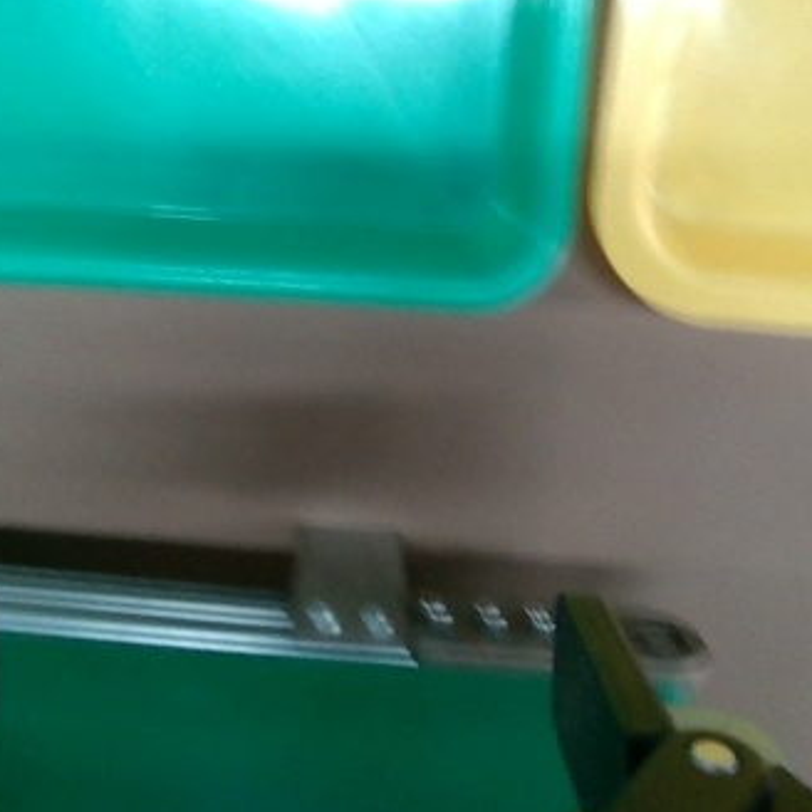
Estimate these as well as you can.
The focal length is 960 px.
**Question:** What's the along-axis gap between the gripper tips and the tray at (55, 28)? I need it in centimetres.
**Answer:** 14.5

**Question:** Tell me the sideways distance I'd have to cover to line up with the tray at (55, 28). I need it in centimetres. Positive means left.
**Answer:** +7.7

